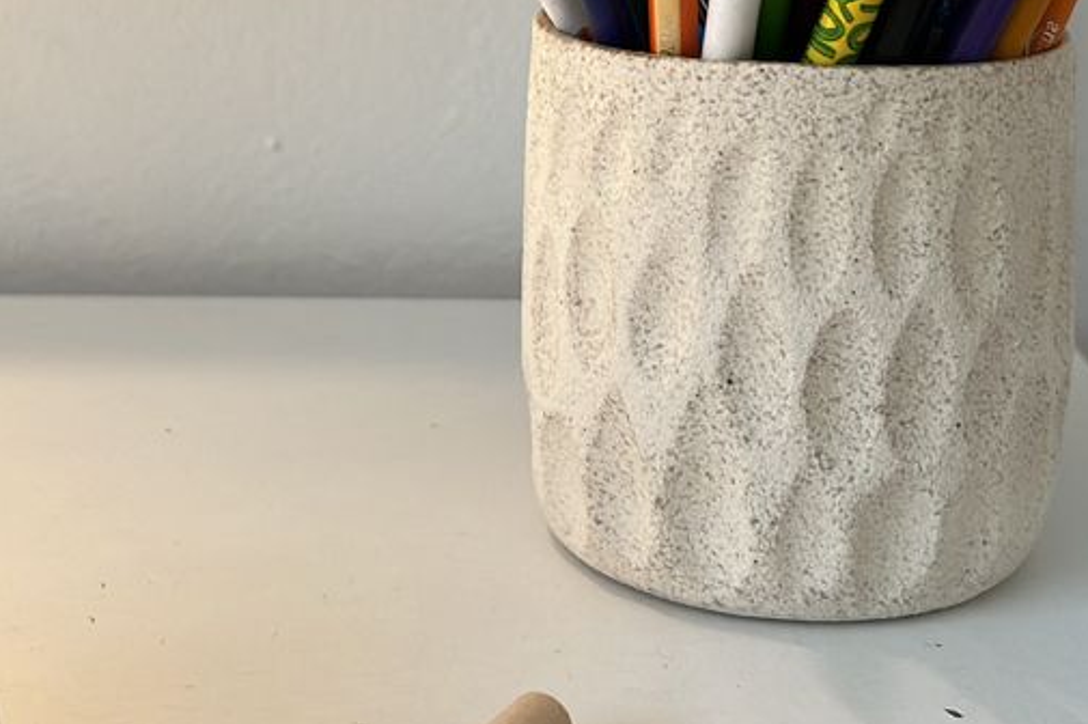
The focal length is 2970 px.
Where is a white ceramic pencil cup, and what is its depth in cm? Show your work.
Pixel: (798, 324)
Edges: (544, 20), (953, 604)
Size in pixels = √((953 − 544)² + (604 − 20)²) = 713 px
Actual size ≈ 11.7 cm
Distance from the camera = focal length × actual size ÷ size in pixels = 2970 × 11.7 ÷ 713 = 48.7 cm
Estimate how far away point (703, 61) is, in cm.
48.6
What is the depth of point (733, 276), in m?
0.48
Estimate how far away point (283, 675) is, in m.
0.47
